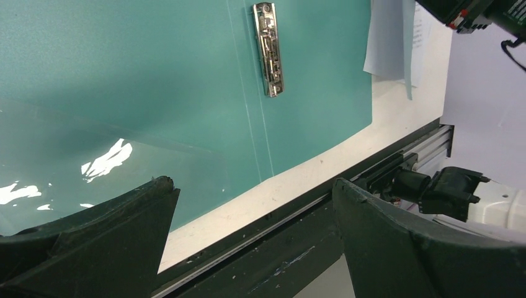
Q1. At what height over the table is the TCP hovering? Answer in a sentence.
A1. The tips are 143mm up.

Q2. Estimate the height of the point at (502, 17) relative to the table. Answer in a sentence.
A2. Its height is 171mm.

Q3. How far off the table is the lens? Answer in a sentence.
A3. It's 258mm up.

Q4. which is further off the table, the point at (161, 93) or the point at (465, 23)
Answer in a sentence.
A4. It's the point at (465, 23).

